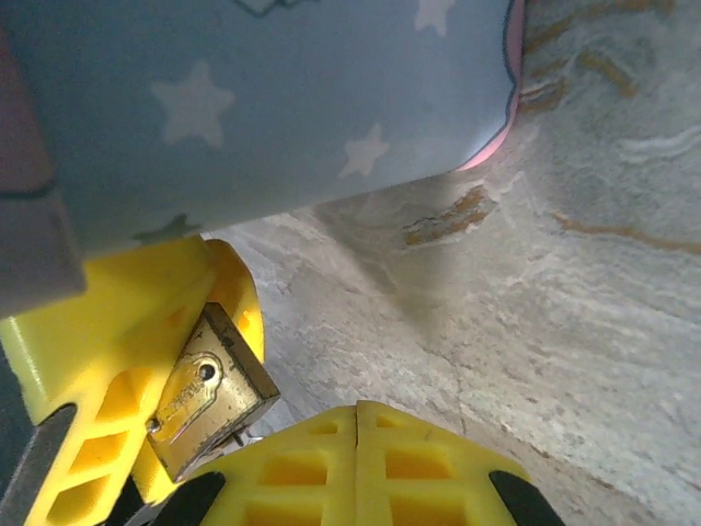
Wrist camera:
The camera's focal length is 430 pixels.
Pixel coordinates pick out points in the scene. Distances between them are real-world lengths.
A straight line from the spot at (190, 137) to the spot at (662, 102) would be 2.1 inches long.
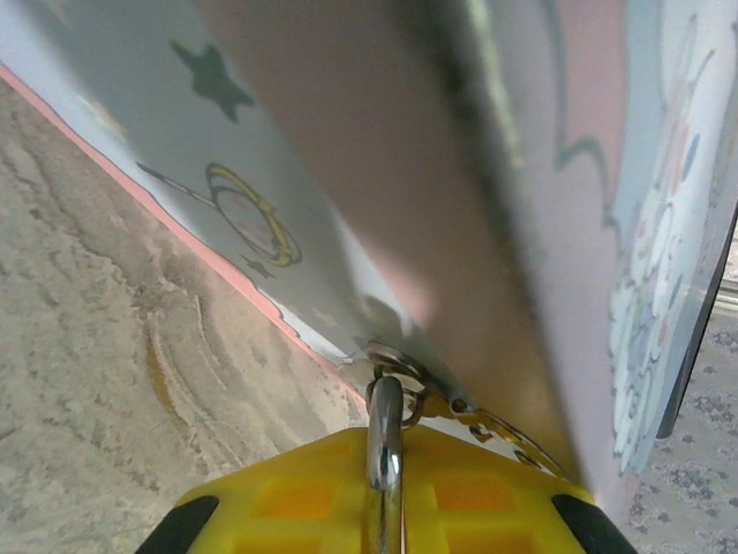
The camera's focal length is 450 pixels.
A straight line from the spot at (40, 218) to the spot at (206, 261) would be 1.2 inches long.
